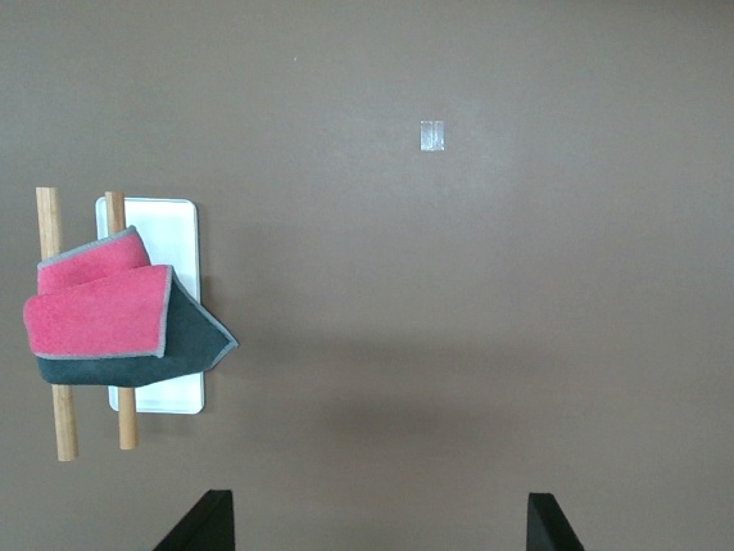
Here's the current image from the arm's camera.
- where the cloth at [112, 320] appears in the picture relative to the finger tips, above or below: above
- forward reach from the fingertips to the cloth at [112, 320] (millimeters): 277
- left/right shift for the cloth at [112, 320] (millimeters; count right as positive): -258
